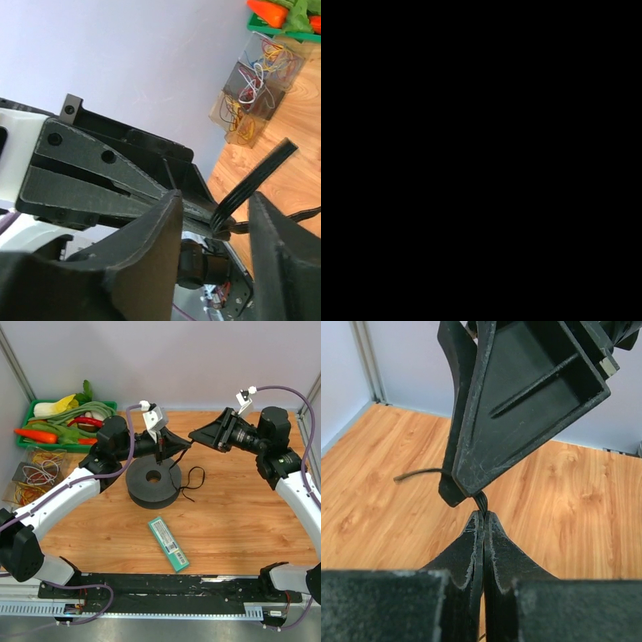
Between the surface at 111,94 and the surface at 223,309, the lens is nearest to the surface at 223,309.
The depth of the surface at 70,14 is 70.1cm.
Checking the surface at 198,60 against the surface at 167,194, the one with less depth is the surface at 167,194.
Along the camera's viewing axis, the surface at 54,289 is 4.4cm out.
The surface at 38,22 sits 69.7cm from the camera.
